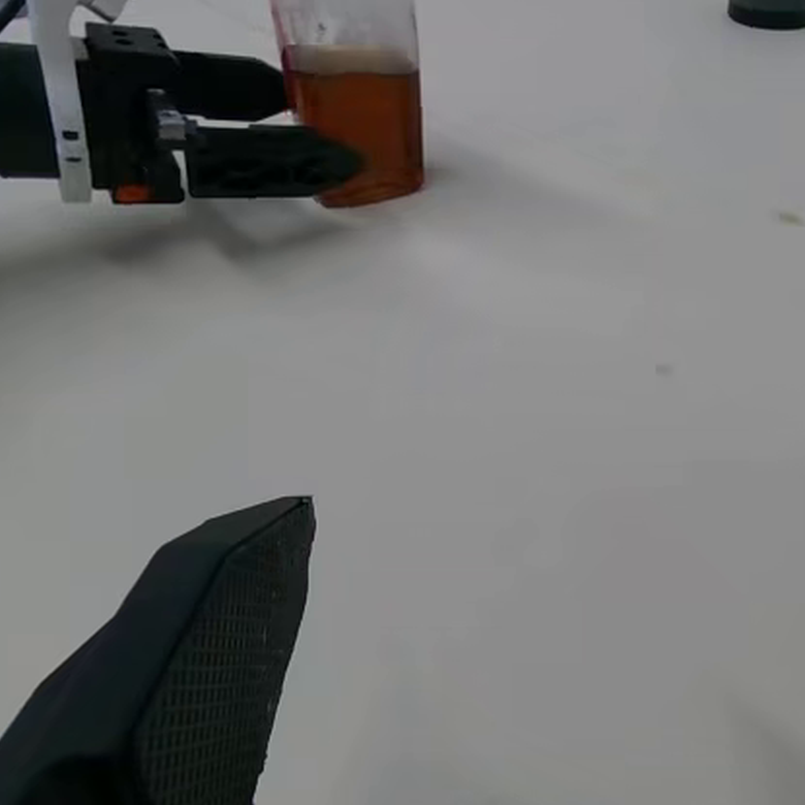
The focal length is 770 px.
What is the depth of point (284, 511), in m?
0.094
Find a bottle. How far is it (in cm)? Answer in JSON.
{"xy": [346, 35], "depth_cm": 33.2}
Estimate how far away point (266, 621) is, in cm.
8.4
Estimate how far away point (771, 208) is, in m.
0.365
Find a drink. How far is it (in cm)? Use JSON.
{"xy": [355, 94], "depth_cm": 34.4}
